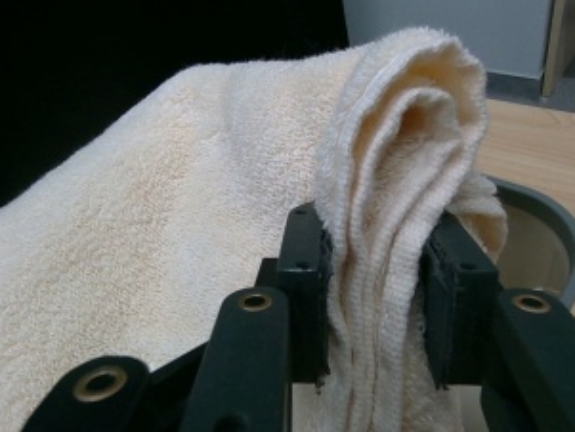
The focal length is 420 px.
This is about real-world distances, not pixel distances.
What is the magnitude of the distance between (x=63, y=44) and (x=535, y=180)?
0.95 meters

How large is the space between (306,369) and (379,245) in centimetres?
2.7

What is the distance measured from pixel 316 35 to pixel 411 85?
1.33 m

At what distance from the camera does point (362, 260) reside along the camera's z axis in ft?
0.27

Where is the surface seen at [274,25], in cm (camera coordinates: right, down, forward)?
(-3.6, -55.3, 120.8)

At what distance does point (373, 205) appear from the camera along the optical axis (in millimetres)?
84

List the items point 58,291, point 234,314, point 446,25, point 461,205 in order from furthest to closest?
point 446,25 > point 58,291 > point 461,205 > point 234,314

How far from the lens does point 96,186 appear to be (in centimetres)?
14.6

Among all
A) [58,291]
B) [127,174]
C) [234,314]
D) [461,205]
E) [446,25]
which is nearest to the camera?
[234,314]

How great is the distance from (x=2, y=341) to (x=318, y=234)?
9.1 cm

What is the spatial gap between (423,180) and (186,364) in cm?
5.6

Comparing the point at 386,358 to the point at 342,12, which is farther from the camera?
the point at 342,12

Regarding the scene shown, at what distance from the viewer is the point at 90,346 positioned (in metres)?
0.11

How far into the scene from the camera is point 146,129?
0.543 feet

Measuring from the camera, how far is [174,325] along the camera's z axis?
0.11 meters

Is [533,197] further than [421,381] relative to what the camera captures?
Yes

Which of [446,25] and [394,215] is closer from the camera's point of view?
[394,215]

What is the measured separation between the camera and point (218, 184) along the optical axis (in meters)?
0.14

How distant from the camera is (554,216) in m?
0.17

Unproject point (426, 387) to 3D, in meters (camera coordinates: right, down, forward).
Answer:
(0.027, 0.034, 0.079)

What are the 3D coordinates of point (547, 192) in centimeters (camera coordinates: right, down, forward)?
(18.7, -1.7, 28.0)

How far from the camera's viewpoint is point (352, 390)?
0.08m

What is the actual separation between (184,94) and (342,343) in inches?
4.87
